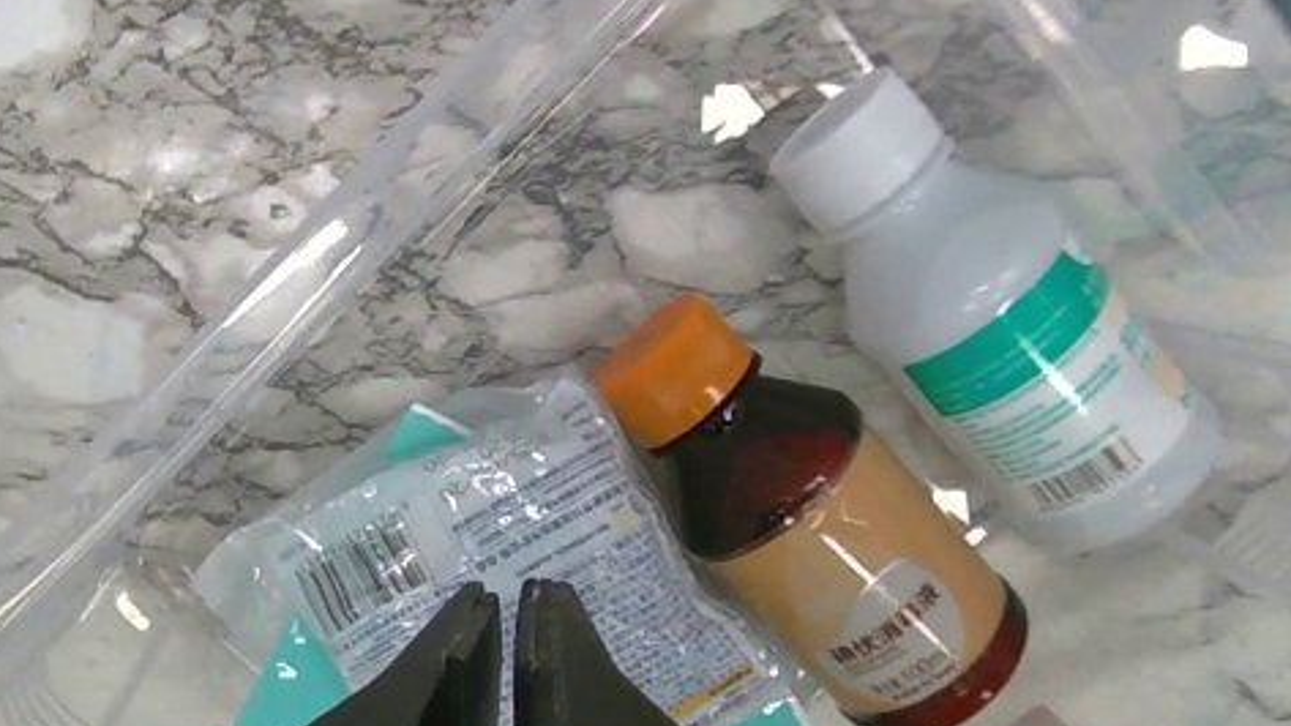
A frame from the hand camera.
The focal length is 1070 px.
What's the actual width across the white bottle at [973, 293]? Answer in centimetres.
Roughly 4.0cm.
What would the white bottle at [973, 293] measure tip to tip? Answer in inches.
close to 4.1in
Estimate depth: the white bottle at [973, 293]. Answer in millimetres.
It's roughly 194mm from the lens.
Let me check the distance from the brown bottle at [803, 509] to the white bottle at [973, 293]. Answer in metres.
It's about 0.050m.
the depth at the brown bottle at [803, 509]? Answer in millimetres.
Maybe 200mm.
